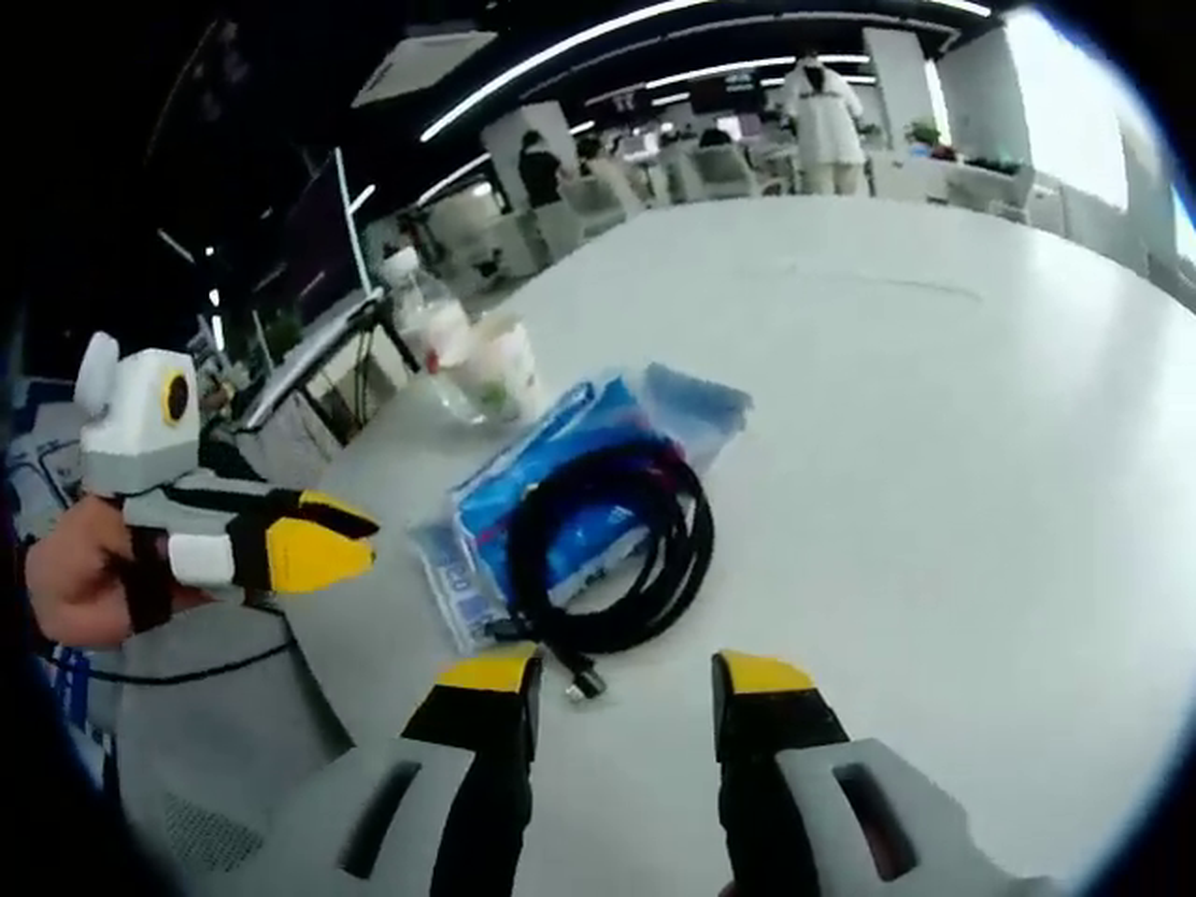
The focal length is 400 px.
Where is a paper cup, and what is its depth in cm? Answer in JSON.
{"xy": [496, 374], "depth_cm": 28.4}
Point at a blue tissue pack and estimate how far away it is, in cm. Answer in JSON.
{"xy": [612, 412], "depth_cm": 23.2}
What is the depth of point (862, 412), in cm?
21.9
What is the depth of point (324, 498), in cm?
17.5
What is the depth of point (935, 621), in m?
0.121
